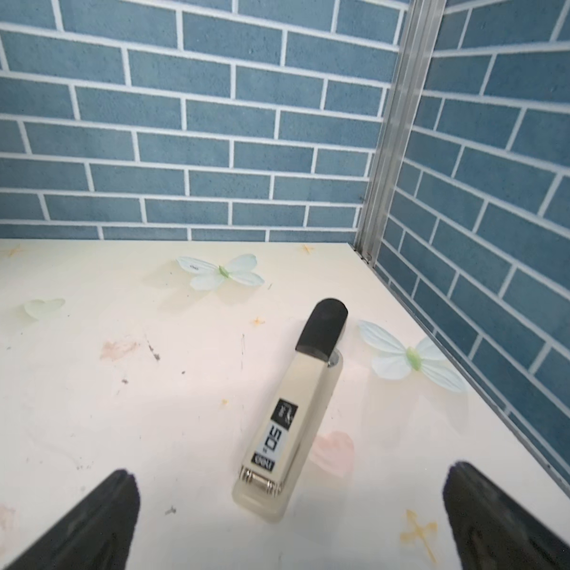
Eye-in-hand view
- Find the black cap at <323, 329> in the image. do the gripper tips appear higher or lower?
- The gripper tips are lower in the image.
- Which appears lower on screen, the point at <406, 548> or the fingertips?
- The point at <406, 548> is lower in the picture.
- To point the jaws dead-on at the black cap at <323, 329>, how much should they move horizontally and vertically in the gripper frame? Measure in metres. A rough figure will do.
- The gripper should go 0.03 metres to the right and 0.05 metres down.
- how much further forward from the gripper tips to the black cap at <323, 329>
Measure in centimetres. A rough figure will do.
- Estimated 15 centimetres.
